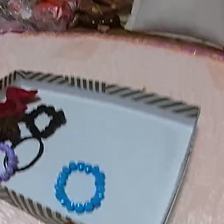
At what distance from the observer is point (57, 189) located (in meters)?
0.25

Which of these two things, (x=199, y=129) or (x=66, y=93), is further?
(x=66, y=93)

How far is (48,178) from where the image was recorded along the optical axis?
265 mm

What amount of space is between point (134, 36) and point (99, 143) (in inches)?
25.10

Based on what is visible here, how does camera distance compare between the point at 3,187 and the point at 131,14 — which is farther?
the point at 131,14

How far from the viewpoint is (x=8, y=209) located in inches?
8.99

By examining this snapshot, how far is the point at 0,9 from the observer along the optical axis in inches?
36.07

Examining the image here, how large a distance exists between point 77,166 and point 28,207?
83 millimetres

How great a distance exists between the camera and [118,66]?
0.53m

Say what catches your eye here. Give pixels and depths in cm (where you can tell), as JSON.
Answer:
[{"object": "white pillow", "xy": [184, 3], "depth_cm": 86.1}, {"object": "blue bead bracelet", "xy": [80, 188]}, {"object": "striped-rim tray", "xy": [140, 191], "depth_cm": 25.4}]

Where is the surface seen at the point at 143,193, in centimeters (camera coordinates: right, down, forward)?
(3.6, 8.4, 25.2)

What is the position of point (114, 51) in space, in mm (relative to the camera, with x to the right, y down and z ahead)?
(10, -151, 610)

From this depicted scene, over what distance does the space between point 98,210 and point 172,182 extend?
91 millimetres

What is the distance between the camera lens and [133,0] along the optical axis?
3.094 ft

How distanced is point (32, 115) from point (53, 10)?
2.346ft

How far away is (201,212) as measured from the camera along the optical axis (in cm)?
23.4

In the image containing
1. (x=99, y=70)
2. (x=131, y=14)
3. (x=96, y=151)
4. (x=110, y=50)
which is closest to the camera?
(x=96, y=151)

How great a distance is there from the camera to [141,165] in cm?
28.6
